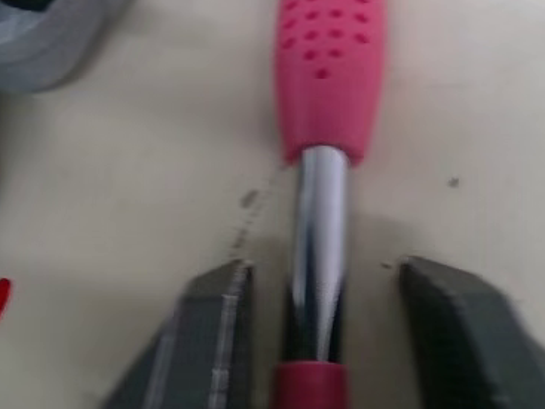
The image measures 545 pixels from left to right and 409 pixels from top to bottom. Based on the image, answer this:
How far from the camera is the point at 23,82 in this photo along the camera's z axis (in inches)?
4.42

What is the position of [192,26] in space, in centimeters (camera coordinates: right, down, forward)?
(-1.8, -3.9, 12.8)

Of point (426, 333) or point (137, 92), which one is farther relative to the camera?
point (137, 92)

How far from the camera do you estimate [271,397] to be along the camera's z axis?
0.087 meters

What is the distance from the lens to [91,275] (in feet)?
0.335

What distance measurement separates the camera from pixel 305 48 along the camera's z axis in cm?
10.9

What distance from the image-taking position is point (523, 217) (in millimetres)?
105

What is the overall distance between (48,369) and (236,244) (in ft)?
0.127

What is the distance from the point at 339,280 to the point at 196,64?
57 millimetres

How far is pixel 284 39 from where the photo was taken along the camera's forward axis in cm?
11.3

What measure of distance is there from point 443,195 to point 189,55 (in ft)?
0.197

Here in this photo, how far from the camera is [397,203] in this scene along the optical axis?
10.7cm

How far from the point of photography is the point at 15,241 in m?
0.105

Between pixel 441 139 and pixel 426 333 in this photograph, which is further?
pixel 441 139

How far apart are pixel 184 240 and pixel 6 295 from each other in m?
0.033

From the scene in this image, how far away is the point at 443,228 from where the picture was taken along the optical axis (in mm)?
104

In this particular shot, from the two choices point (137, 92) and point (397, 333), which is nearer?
point (397, 333)

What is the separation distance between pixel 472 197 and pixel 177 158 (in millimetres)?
56

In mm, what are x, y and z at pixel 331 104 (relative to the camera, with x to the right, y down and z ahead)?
(10, -18, 104)

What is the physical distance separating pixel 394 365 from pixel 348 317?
0.011 m

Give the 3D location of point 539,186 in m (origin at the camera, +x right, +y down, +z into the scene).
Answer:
(0.050, -0.003, 0.108)
